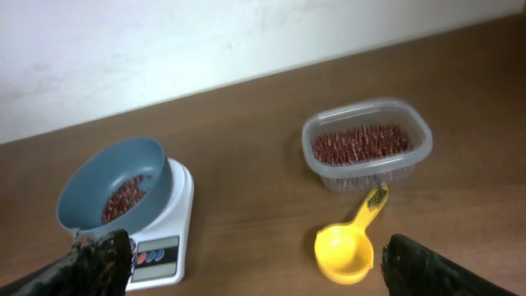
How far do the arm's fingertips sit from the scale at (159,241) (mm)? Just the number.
343
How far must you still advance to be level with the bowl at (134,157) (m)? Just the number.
0.342
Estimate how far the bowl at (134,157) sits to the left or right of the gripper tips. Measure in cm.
22.3 left
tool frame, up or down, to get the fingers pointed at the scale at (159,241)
down
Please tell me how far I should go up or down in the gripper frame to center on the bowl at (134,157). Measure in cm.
13.7 down
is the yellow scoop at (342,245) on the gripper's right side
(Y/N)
Y
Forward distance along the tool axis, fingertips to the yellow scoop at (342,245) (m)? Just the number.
0.172
